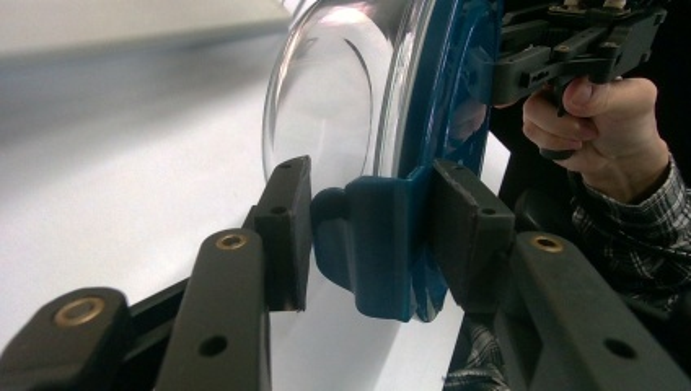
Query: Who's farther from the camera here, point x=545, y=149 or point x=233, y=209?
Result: point x=545, y=149
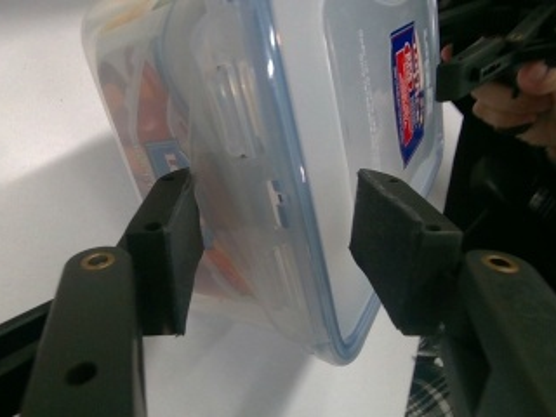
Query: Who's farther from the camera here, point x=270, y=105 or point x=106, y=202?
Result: point x=106, y=202
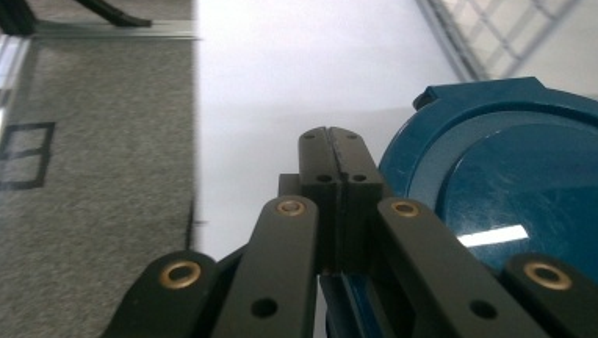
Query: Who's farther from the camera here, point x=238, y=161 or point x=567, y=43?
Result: point x=567, y=43
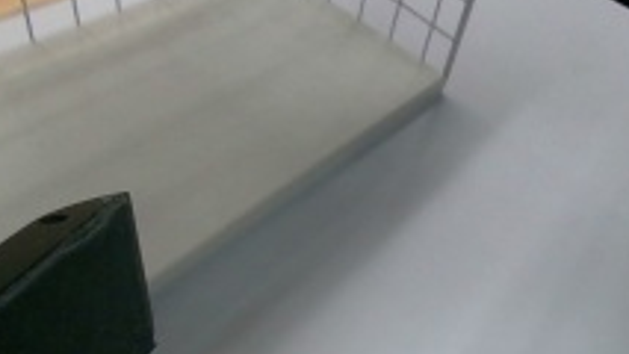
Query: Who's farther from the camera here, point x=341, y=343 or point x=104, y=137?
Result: point x=104, y=137
